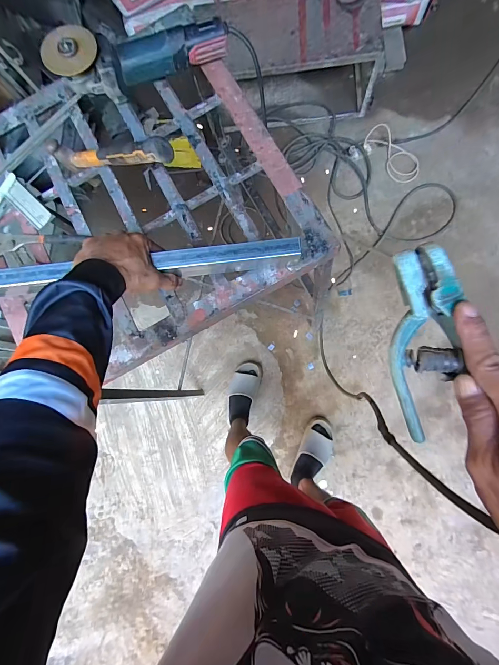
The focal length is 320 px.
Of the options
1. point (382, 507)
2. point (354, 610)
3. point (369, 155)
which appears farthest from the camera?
point (369, 155)

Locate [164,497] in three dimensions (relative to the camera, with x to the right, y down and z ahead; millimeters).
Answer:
(-342, 667, 1305)

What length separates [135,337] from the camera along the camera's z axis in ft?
1.682

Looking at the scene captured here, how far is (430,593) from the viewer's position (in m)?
1.217

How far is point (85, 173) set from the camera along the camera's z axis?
1.860 feet

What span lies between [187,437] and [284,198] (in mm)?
1093

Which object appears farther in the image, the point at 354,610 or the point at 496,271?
the point at 496,271

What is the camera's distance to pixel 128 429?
1.354 metres

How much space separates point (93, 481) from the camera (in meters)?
1.340

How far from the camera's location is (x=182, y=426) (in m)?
1.344

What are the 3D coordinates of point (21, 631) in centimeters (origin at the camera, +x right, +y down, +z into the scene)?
(-12.5, 16.3, 17.7)

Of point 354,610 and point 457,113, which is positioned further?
point 457,113

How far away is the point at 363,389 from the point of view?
131.7 cm

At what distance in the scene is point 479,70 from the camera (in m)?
1.387

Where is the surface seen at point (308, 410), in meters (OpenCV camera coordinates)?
(0.235, 0.310, 1.295)

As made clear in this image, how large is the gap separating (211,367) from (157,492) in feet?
1.784

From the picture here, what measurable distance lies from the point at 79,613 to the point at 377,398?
4.681 ft

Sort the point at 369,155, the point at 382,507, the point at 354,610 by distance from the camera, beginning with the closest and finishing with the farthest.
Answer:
the point at 354,610 → the point at 382,507 → the point at 369,155

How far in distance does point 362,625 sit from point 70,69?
2.555ft

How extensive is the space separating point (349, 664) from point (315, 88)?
1818 mm

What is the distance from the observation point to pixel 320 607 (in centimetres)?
29.3

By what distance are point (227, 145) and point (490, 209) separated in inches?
42.95

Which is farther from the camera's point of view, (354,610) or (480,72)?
(480,72)
